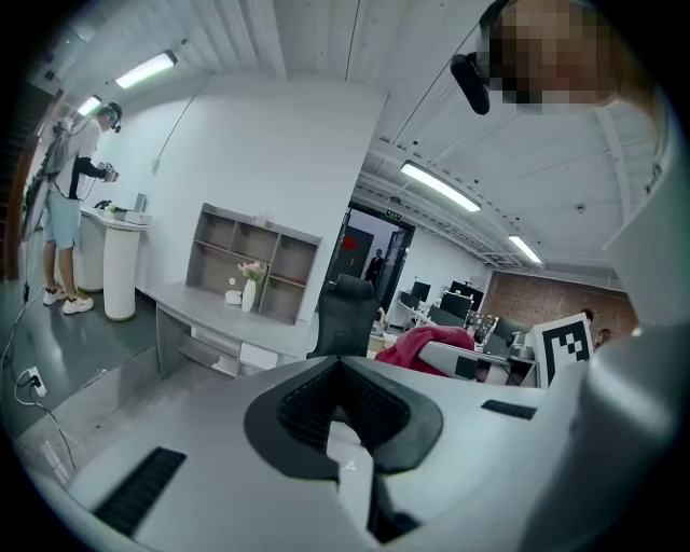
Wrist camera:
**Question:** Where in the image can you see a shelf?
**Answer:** [287, 280]

